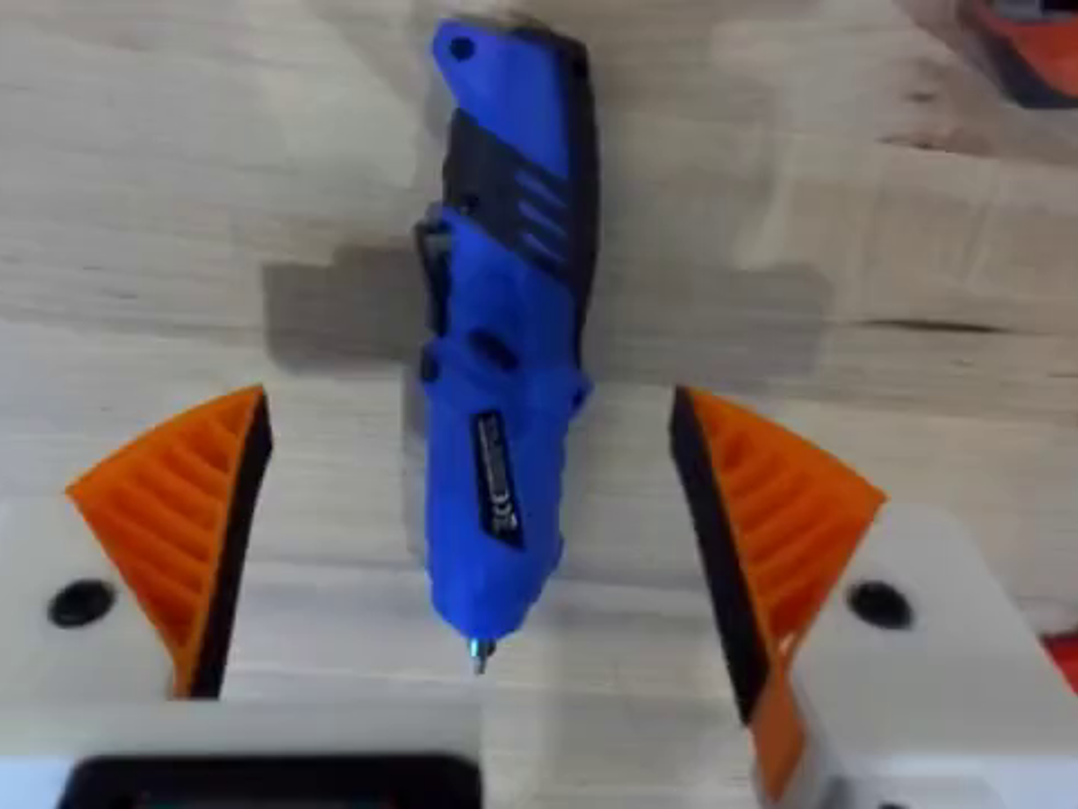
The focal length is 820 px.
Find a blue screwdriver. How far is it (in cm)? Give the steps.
Location: (508, 239)
Opposite edges: (428, 344), (581, 352)
Size in pixels = sqrt((581 - 428)^2 + (352 - 344)^2) = 153 px
Actual size ≈ 4.7 cm
Depth = focal length * actual size / size in pixels = 820 * 4.7 / 153 = 25.2 cm
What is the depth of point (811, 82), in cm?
25.3
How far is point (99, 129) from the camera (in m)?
0.251
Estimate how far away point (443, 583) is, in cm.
28.2
